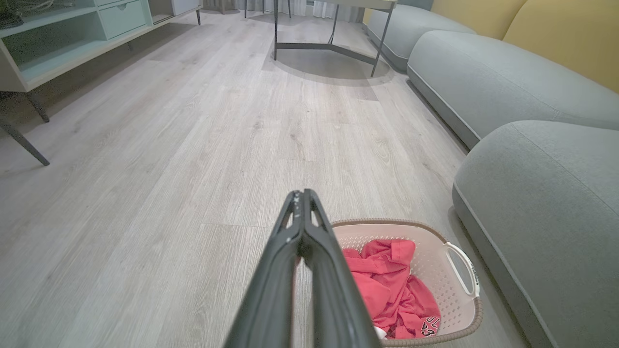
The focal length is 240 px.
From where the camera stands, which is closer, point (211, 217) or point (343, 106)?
point (211, 217)

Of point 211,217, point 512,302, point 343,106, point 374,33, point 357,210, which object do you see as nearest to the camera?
point 512,302

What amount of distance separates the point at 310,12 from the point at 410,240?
3671 millimetres

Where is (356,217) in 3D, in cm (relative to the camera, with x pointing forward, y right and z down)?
(71.2, 14.7, 15.9)

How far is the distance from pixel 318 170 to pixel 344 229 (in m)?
0.360

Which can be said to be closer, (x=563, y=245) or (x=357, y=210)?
(x=563, y=245)

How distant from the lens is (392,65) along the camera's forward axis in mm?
1902

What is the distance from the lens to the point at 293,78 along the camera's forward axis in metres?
1.487

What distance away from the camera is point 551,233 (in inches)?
16.83

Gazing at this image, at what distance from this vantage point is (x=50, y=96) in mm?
1070

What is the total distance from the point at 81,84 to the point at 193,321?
4.554 feet

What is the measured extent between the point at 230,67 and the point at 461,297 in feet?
5.241

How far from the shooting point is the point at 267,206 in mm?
715

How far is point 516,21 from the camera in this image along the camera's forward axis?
1462mm

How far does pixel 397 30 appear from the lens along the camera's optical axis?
5.833ft

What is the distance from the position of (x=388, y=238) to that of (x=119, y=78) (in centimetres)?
156.4

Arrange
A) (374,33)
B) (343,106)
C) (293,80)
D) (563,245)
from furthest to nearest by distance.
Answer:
1. (374,33)
2. (293,80)
3. (343,106)
4. (563,245)

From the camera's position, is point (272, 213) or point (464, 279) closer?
point (464, 279)

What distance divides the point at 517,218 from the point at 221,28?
8.533 ft

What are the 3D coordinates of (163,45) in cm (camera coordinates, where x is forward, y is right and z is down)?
(170.9, -106.7, -88.6)

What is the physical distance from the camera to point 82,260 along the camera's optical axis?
0.539m

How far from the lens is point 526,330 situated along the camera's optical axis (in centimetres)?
45.3

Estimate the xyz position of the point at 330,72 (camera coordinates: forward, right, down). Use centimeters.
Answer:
(163.5, 15.6, -64.6)
